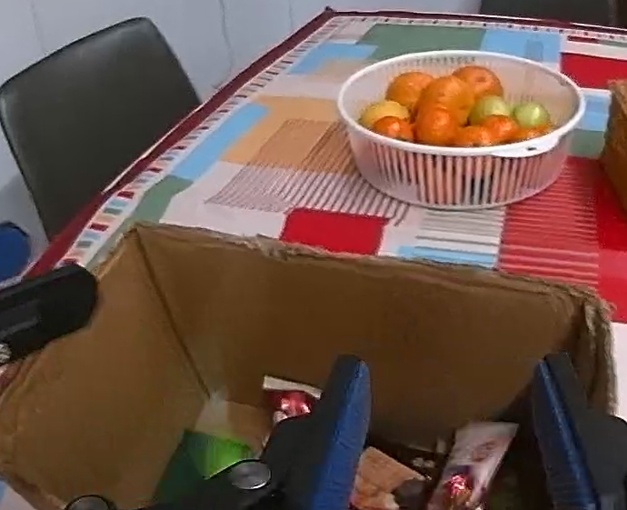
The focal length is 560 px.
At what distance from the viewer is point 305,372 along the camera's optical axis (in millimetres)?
305

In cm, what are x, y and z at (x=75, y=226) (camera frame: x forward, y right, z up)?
(56.7, -25.9, 2.6)

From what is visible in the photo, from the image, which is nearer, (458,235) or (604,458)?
(604,458)

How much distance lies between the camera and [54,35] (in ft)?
3.382

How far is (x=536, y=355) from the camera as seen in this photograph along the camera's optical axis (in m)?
0.233

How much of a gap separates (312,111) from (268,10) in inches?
50.93

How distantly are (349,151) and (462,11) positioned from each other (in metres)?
1.415

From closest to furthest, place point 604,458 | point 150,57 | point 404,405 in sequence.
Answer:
point 604,458 < point 404,405 < point 150,57

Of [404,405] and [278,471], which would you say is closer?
[278,471]

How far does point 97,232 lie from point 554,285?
18.47 inches

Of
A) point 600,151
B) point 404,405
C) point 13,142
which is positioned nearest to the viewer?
point 404,405

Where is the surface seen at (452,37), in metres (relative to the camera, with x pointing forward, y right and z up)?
(0.912, 0.234, 0.383)

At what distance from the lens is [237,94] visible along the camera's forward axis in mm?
794

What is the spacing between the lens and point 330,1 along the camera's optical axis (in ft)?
6.263

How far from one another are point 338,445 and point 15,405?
177 millimetres

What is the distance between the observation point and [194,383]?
0.349m

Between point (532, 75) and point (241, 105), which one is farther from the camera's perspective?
point (241, 105)

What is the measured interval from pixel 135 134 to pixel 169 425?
691 millimetres

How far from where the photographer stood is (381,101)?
23.57 inches

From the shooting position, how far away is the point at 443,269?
0.226 meters

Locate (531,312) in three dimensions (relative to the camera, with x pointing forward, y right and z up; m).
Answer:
(0.219, 0.089, -0.025)

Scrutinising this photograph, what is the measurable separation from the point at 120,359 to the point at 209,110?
1.811 feet

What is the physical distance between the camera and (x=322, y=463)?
90 mm
